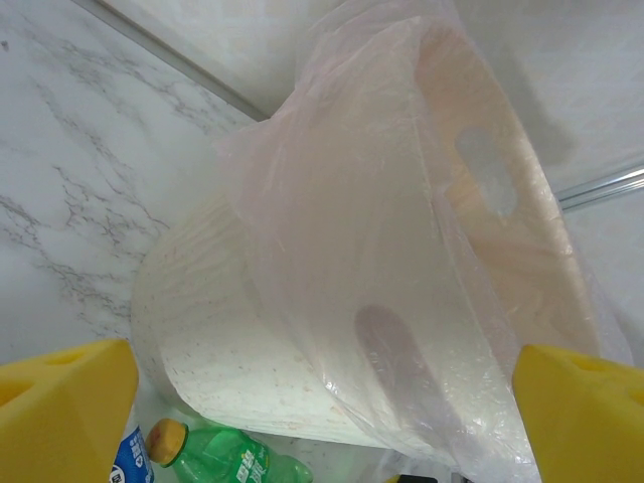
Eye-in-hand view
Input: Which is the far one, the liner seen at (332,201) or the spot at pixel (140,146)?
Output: The spot at pixel (140,146).
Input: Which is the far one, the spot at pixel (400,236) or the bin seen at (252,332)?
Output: The bin seen at (252,332).
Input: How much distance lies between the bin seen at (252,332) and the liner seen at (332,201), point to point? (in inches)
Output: Around 3.8in.
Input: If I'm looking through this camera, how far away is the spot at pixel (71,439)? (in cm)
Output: Around 7.3cm.
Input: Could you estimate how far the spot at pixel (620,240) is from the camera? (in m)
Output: Around 0.689m.
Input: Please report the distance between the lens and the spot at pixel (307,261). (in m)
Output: Around 0.172m.
